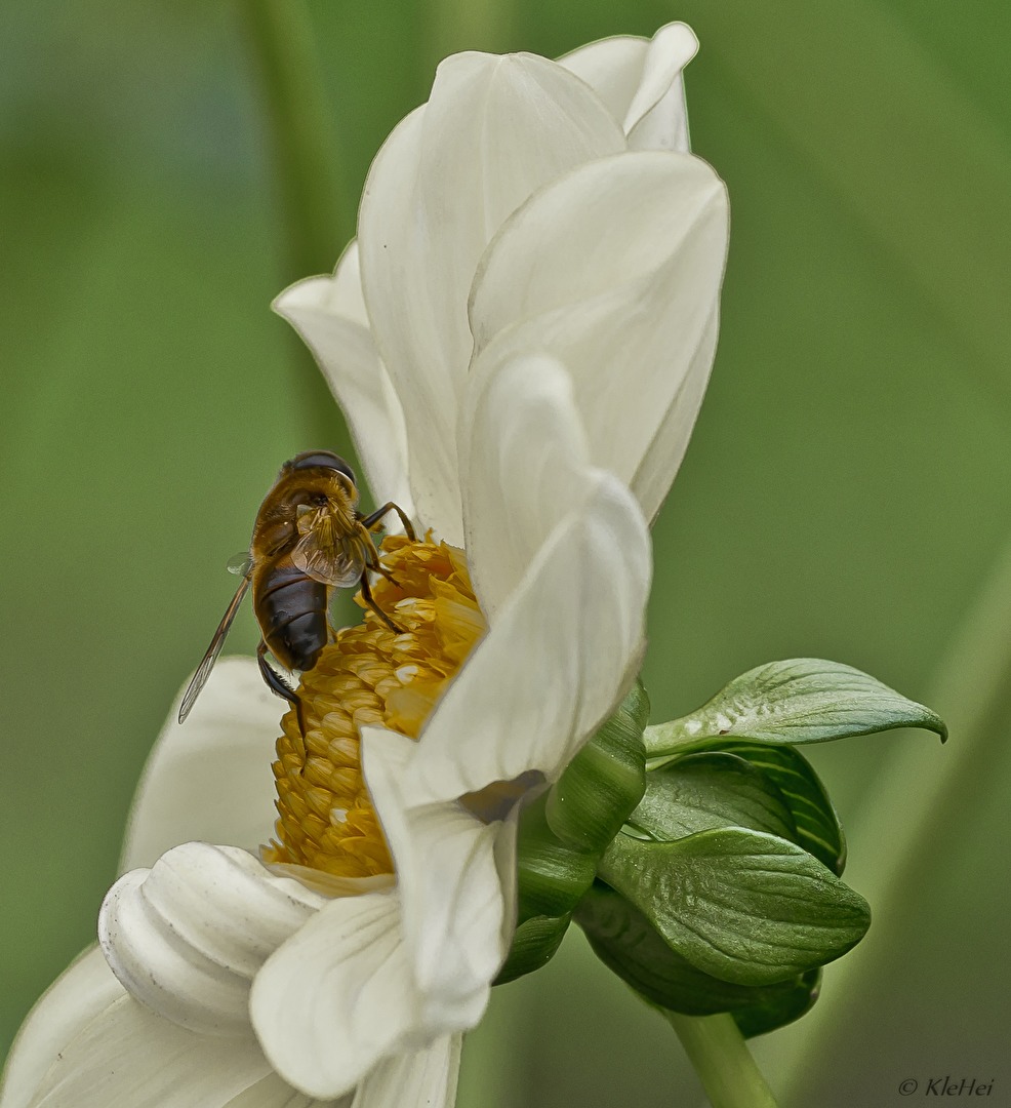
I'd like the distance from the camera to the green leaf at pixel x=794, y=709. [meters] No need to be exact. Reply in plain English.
Relative to the camera, the green leaf at pixel x=794, y=709 sits at a depth of 0.12m.
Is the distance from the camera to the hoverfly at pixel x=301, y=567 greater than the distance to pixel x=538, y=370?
yes
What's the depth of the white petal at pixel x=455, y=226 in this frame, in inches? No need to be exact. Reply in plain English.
The white petal at pixel x=455, y=226 lies at roughly 5in from the camera.
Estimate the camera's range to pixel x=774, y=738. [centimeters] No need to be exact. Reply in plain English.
Pixel x=774, y=738 appears at a camera distance of 11cm.
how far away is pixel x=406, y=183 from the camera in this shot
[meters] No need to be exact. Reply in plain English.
From where the picture was taken, pixel x=406, y=183 is about 0.12m away.
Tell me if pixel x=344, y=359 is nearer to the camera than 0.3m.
yes
